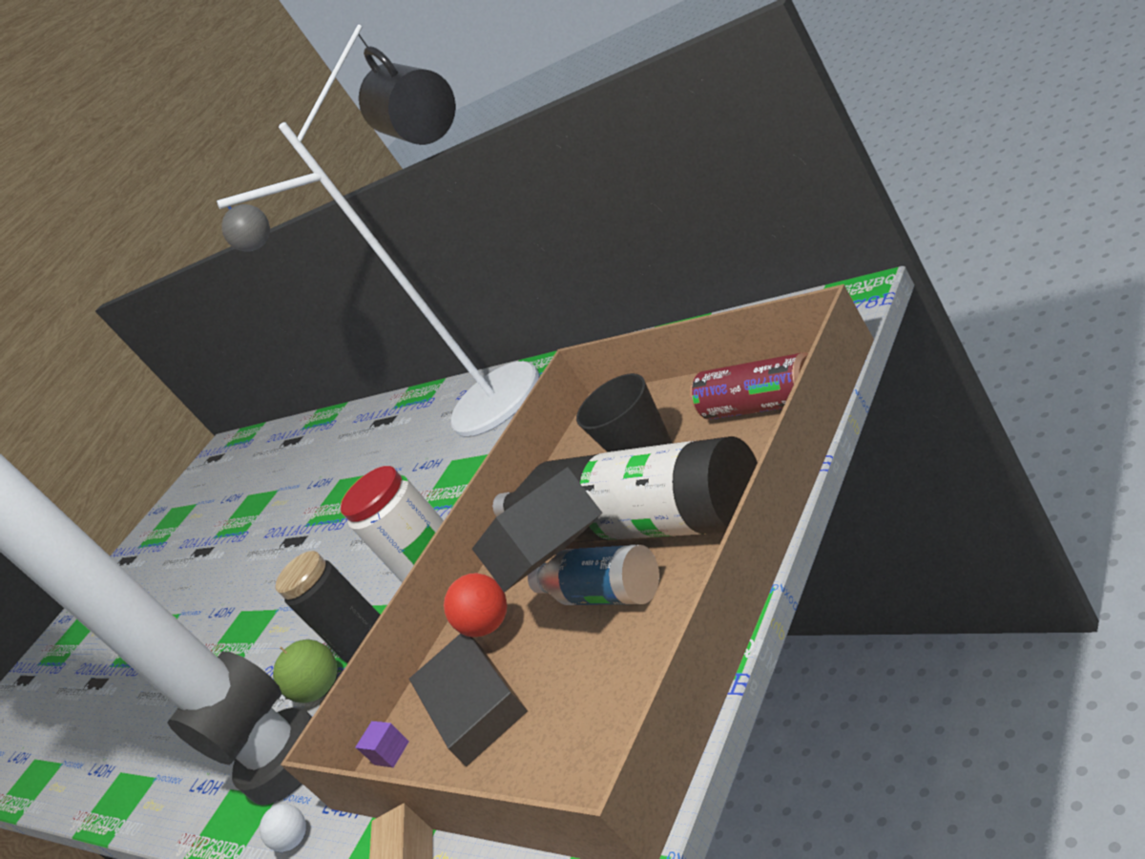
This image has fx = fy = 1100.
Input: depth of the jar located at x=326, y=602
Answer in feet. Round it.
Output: 4 ft
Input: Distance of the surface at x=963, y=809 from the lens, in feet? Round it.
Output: 5 ft
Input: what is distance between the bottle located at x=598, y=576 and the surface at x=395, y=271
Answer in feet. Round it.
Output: 2 ft
